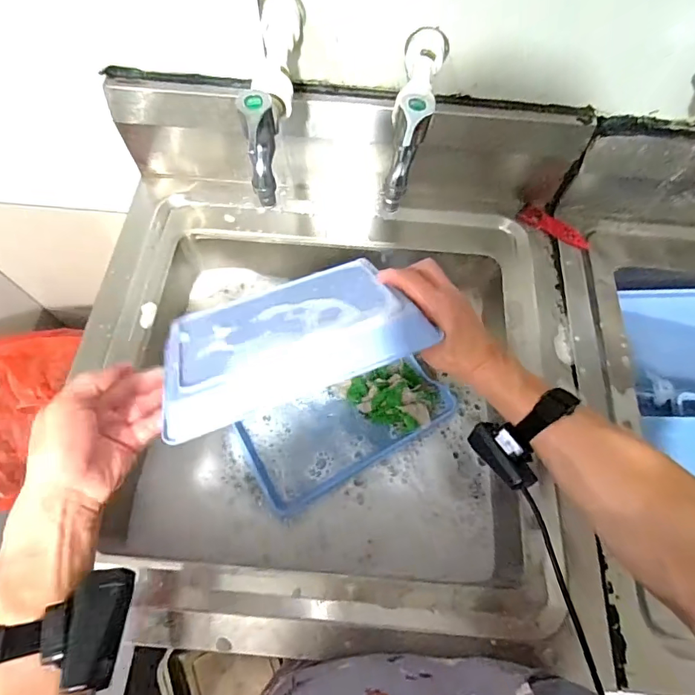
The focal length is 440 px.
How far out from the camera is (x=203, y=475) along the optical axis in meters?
0.579

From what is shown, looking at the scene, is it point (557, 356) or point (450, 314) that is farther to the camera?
point (557, 356)

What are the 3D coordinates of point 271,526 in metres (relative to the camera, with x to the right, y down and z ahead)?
(-0.096, 0.227, 0.562)

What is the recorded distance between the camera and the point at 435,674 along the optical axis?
0.326 m

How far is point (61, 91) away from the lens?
40.55 inches

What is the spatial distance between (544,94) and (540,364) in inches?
14.00

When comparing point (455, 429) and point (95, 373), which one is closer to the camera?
point (95, 373)

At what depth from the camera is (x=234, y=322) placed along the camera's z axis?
486 mm

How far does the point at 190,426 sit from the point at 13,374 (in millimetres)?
574

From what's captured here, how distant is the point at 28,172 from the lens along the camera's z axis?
103.8cm

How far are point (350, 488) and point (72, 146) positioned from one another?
42.79 inches

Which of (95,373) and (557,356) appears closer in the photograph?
(95,373)

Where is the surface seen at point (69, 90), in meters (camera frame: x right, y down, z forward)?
(-0.652, -0.602, 1.039)

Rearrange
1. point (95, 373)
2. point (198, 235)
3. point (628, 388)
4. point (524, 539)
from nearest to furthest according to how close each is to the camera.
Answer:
point (95, 373) < point (524, 539) < point (628, 388) < point (198, 235)

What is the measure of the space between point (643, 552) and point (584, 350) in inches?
10.60

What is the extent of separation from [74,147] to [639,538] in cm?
133.6

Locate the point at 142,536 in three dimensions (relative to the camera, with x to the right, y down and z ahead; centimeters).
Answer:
(-24.9, 23.0, 54.0)

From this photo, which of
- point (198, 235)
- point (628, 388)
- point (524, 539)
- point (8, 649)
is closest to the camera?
point (8, 649)

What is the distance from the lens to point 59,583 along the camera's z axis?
32.4cm

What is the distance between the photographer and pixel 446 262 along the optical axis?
2.161 feet

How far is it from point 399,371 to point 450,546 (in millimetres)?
241

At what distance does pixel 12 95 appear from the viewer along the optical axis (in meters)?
0.964

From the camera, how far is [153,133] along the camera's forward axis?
24.09 inches
